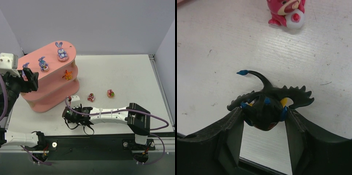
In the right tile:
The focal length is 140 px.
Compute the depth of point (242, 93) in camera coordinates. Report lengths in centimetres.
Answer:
20.6 cm
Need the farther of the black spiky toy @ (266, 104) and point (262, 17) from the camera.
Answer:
point (262, 17)
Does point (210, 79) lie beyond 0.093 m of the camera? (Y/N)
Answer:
Y
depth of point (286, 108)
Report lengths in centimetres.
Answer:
14.2 cm
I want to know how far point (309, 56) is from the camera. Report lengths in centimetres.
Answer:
18.3 cm
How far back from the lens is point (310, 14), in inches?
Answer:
7.0 in
